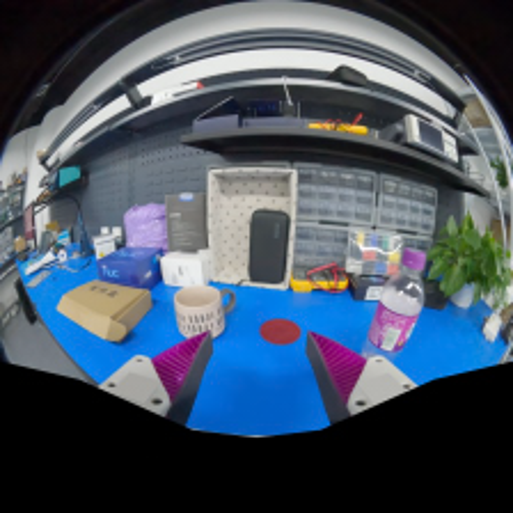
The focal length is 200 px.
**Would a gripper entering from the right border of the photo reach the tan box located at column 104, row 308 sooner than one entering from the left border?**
No

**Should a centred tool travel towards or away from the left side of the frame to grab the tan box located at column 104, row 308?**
Towards

